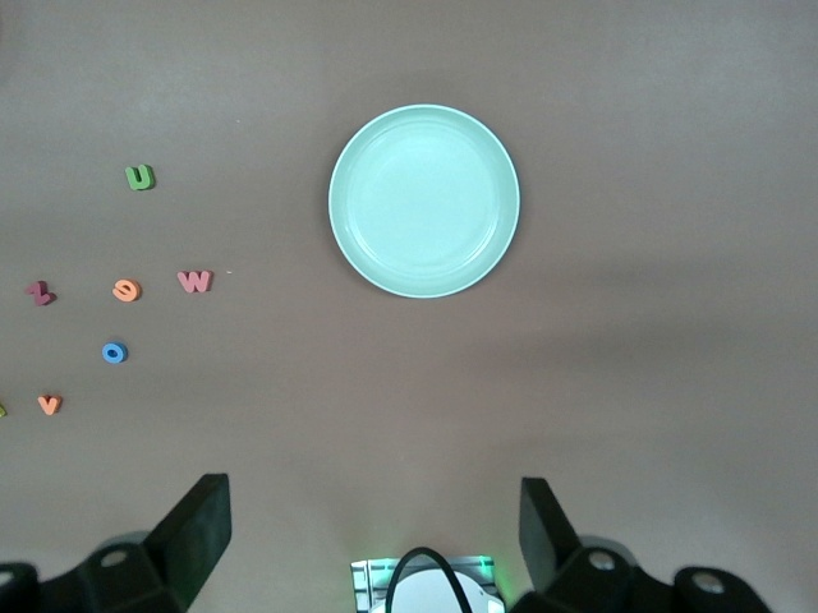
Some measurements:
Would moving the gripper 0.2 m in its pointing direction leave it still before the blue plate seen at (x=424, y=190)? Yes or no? yes
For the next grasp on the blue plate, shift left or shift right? right
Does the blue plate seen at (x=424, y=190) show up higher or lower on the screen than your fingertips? higher
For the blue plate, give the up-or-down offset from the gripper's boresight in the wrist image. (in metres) 0.142 m up
